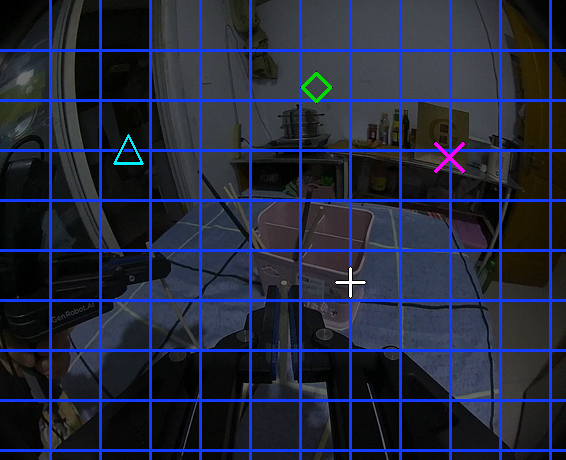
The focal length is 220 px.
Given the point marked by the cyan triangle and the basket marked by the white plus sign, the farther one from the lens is the point marked by the cyan triangle.
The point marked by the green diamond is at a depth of 50.8 inches.
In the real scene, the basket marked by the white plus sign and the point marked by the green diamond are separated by 61.5 inches, point to point.
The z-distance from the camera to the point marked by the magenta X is 31.2 inches.
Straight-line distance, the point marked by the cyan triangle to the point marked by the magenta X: 142.7 inches.
